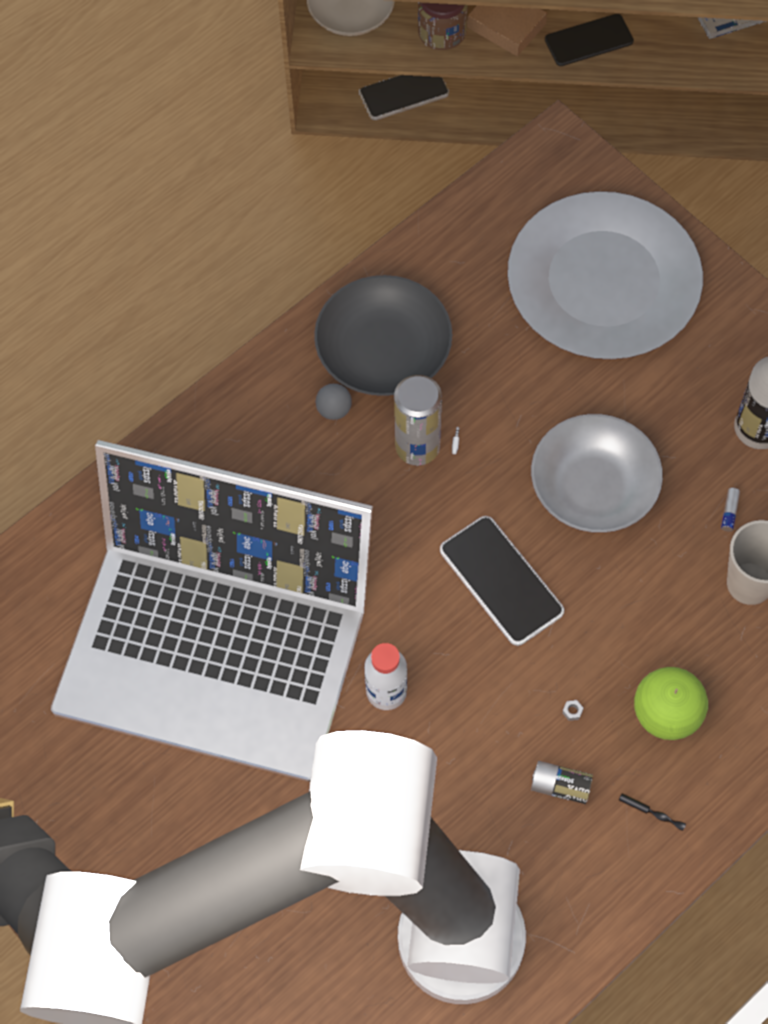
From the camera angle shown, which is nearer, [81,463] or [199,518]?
[199,518]

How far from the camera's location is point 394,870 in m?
1.439

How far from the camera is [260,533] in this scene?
2.005 meters

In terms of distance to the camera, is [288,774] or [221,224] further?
[221,224]

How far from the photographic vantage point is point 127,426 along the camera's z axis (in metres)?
3.016

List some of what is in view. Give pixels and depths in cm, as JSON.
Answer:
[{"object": "phone", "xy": [501, 580], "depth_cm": 208.9}]

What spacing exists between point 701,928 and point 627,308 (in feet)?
3.190

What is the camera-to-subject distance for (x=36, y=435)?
301.1 cm

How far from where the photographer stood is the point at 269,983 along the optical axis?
6.284ft

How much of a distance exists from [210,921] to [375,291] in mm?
974

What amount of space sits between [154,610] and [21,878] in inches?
20.71

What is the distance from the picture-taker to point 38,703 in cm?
204.5

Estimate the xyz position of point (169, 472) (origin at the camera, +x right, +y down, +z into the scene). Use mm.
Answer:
(-230, -42, 1963)

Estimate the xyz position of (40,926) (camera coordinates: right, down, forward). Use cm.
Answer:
(-28.4, 34.3, 151.2)

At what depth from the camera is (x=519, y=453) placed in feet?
7.099

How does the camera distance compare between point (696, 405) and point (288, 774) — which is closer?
point (288, 774)

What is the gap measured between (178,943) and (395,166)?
198.7 centimetres

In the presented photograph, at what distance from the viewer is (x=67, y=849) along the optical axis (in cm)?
197.7
